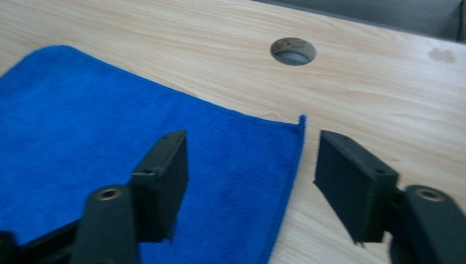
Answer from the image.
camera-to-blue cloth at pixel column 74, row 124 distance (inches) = 8.3
